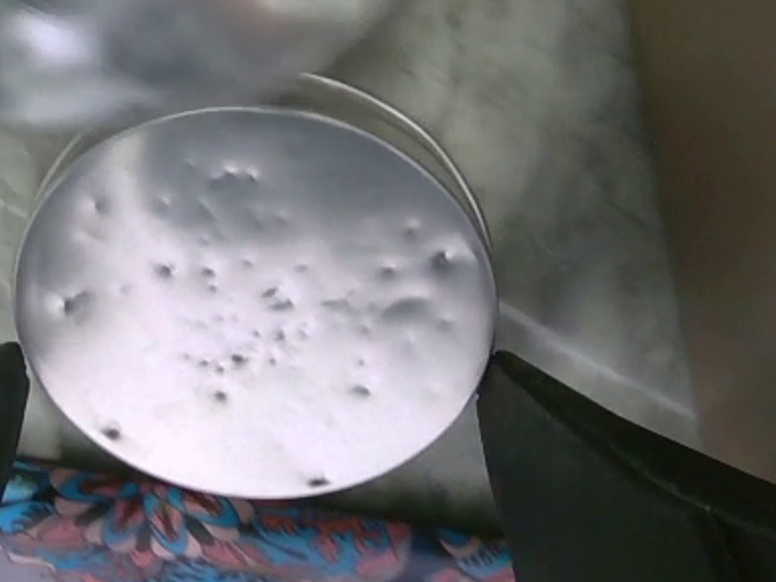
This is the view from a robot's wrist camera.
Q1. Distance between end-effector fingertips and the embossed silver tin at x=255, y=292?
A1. 2.2 cm in a straight line.

